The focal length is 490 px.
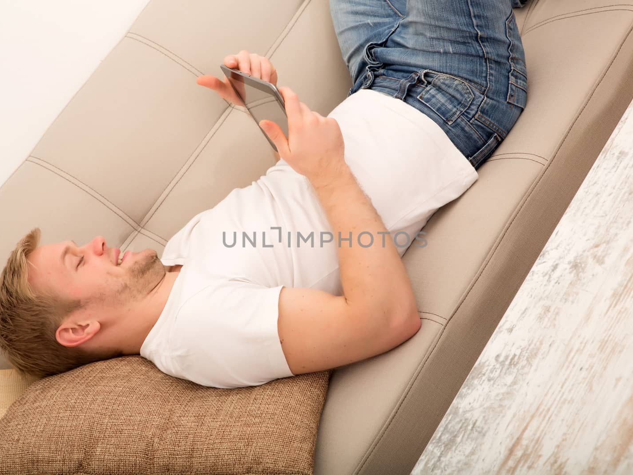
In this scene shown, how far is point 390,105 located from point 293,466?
795 mm

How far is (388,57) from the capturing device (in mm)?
1233

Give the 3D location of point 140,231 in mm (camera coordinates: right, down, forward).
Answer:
(-469, -17, 1314)

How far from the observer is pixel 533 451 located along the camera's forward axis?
586mm

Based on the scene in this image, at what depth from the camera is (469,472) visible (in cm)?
60

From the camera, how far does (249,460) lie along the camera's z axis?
837 millimetres

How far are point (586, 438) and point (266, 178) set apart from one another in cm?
84

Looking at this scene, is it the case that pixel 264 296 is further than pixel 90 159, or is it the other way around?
pixel 90 159

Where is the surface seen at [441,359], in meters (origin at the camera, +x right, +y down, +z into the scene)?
(0.23, 0.22, 0.90)

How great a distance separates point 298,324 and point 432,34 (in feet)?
2.48

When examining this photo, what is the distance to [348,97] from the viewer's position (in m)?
1.25

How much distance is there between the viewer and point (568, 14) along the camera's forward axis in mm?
1238

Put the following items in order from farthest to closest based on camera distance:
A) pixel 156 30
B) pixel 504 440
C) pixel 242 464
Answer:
1. pixel 156 30
2. pixel 242 464
3. pixel 504 440

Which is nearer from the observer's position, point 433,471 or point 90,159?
point 433,471

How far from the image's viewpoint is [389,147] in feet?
3.56

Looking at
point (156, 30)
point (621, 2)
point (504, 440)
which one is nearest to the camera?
point (504, 440)

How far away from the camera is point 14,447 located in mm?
945

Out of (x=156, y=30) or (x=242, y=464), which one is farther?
(x=156, y=30)

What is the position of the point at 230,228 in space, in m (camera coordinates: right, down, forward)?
(-0.19, -0.02, 1.09)

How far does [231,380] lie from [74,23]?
1317 mm

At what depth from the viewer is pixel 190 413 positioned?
94 cm

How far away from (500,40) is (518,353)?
2.63ft

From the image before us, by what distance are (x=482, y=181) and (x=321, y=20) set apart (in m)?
0.70
